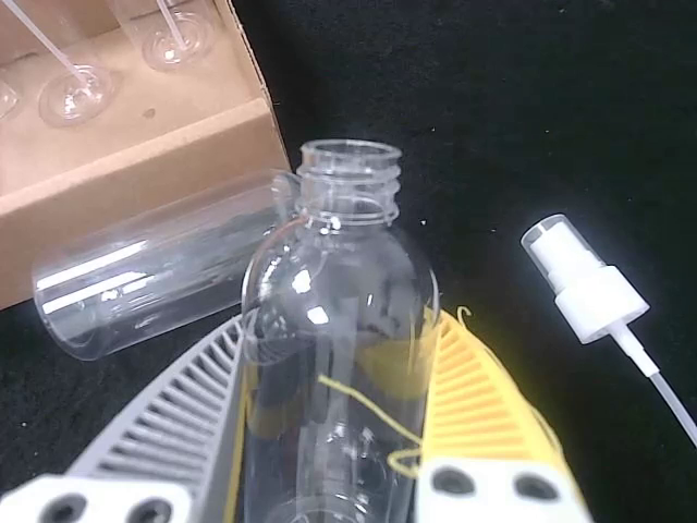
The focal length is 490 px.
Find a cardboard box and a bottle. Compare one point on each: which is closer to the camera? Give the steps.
Cardboard box: pixel (182, 131), depth ≈ 14.2 cm
Bottle: pixel (340, 293), depth ≈ 9.5 cm
Depths: 9.5 < 14.2
Answer: bottle
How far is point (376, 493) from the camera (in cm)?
10.0
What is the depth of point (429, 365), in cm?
10.5
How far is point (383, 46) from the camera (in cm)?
25.7
